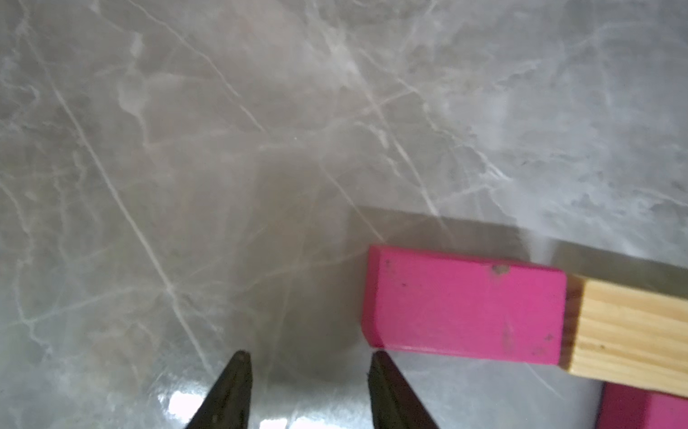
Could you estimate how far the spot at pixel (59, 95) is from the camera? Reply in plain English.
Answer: Maybe 3.6 inches.
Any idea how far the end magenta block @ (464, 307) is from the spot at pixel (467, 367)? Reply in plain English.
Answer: About 1.2 inches apart.
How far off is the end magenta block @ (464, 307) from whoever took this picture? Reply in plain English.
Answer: Maybe 4.0 inches.
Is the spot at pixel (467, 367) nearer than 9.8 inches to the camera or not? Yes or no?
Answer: yes
